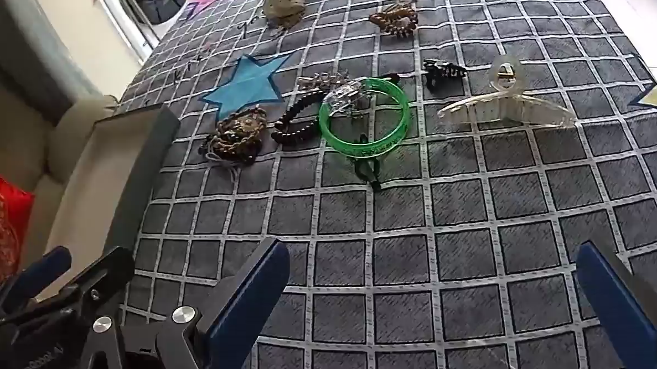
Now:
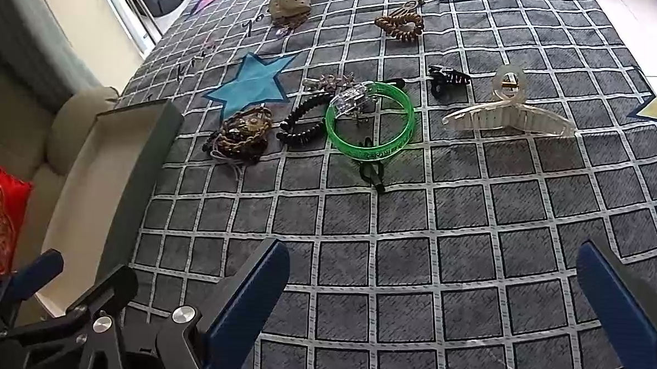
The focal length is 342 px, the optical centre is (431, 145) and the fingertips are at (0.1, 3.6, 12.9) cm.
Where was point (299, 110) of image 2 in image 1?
[294, 109]
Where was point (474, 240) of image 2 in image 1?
[473, 236]
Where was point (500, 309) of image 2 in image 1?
[501, 307]
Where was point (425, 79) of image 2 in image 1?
[421, 74]
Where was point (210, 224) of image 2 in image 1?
[207, 227]
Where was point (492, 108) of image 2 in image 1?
[489, 100]
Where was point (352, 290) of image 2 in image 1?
[349, 290]
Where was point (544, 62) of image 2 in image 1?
[542, 53]
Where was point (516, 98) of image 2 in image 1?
[513, 89]
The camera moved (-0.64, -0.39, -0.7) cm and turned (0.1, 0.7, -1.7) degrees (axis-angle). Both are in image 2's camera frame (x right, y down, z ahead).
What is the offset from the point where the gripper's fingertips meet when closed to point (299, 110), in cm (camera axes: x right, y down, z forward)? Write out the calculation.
Match in image 1: (294, 109)
Lens distortion: small
Without the rotation = (294, 109) rotated by (-0.1, -0.7, 1.7) degrees = (290, 105)
Shift in x = 290 - 299 = -9 px, too small to triangulate
Estimated depth ≈ 30.7 cm
Right of the camera ≈ -12.5 cm
Down from the camera ≈ -3.4 cm
From the fingertips = (right, down, depth) - fingertips = (-12.5, -3.4, 30.7) - (0.1, 3.6, 12.9) = (-12.6, -7.0, 17.8) cm
Between the fingers? no
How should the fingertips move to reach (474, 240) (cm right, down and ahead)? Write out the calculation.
Match in image 1: (473, 236)
Lens distortion: small
Without the rotation = (473, 236) rotated by (-0.1, -0.7, 1.7) degrees = (466, 238)
Shift in x = 466 - 474 = -8 px, too small to triangulate
Estimated depth ≈ 23.0 cm
Right of the camera ≈ 3.0 cm
Down from the camera ≈ 6.6 cm
From the fingertips = (right, down, depth) - fingertips = (3.0, 6.6, 23.0) - (0.1, 3.6, 12.9) = (2.9, 3.0, 10.1) cm
Between the fingers? no
